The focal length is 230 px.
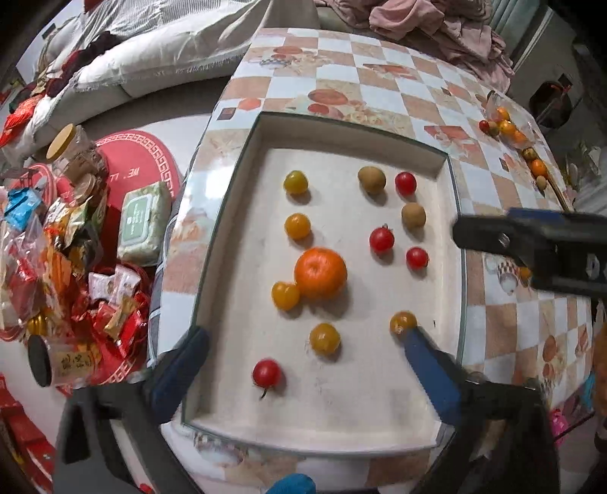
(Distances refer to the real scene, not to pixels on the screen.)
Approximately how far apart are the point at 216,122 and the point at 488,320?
39.1 centimetres

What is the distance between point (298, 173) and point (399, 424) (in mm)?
243

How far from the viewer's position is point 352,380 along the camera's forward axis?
6.66 inches

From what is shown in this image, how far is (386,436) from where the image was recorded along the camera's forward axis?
15.5 centimetres

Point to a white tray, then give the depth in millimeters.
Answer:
(451,212), 197 millimeters

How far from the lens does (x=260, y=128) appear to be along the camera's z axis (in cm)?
21.1

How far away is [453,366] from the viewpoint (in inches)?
2.79

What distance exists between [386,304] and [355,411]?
0.313ft

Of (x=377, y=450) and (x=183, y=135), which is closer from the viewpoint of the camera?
(x=377, y=450)

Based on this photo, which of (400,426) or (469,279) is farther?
(469,279)

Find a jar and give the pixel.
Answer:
(76, 152)

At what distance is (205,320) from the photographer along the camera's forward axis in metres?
0.165

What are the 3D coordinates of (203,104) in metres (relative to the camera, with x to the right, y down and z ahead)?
(-0.529, -0.802, 0.931)

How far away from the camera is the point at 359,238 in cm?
20.3

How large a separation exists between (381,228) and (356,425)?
0.558 feet

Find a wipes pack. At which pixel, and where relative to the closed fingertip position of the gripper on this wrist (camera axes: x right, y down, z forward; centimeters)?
(142, 224), offset (-28.5, -9.6, 20.3)

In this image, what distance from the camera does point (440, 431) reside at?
0.156 metres

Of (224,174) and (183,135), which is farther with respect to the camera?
(183,135)

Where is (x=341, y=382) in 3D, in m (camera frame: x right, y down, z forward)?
(0.029, 0.098, 0.168)

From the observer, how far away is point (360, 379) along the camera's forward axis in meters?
0.170
